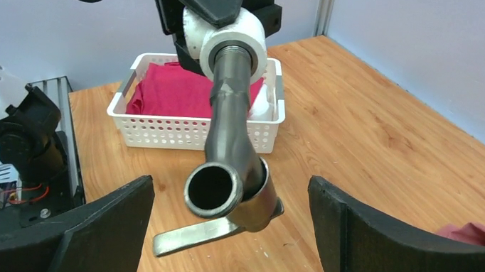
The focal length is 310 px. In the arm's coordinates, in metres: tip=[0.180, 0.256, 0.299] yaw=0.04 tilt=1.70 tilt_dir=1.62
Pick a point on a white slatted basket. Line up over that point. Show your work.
White slatted basket: pixel (150, 131)
Where the gripper would land: (230, 184)
Offset right in the picture ≈ -0.140 m
Offset up in the picture ≈ 0.304 m
Picture right, in the arm's axes = (cos(yaw), sin(yaw)) = (cos(0.04), sin(0.04)) = (0.999, 0.040)
Picture up, in the arm's axes = (-sin(yaw), cos(yaw)) = (-0.040, 0.999)
Move = offset right × picture right + offset up × picture up = -0.140 × (0.999, 0.040) + 0.304 × (-0.040, 0.999) = (-0.152, 0.298) m
Goal = tip + move = (0.180, 0.256) + (-0.152, 0.298) = (0.028, 0.554) m
Distance to move = √((-0.152)² + 0.298²) = 0.335 m
Lined up before the move (within 0.02 m)? 0.335 ≥ 0.02, so no
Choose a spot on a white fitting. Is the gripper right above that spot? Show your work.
White fitting: pixel (244, 31)
Where the gripper would land: (230, 184)
Offset right in the picture ≈ 0.003 m
Offset up in the picture ≈ 0.060 m
Picture right, in the arm's axes = (cos(yaw), sin(yaw)) = (cos(0.04), sin(0.04)) = (0.999, 0.040)
Picture up, in the arm's axes = (-sin(yaw), cos(yaw)) = (-0.040, 0.999)
Move = offset right × picture right + offset up × picture up = 0.003 × (0.999, 0.040) + 0.060 × (-0.040, 0.999) = (0.001, 0.060) m
Goal = tip + move = (0.180, 0.256) + (0.001, 0.060) = (0.181, 0.316) m
Distance to move = √(0.001² + 0.060²) = 0.060 m
Lined up (within 0.02 m)? 0.060 ≥ 0.02, so no
